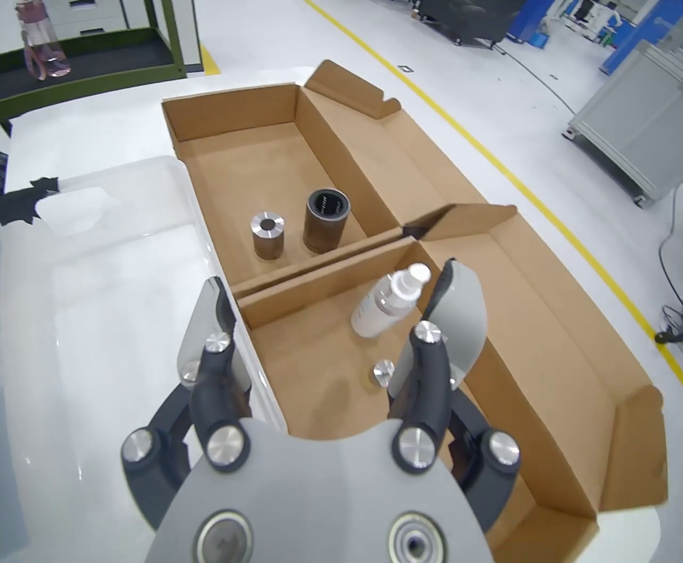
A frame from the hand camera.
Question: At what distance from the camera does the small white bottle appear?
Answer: I'd say 8.3 in.

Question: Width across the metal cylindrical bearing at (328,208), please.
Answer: Around 1.9 in, I'd say.

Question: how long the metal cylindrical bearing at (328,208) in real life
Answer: I'd guess 3.3 in.

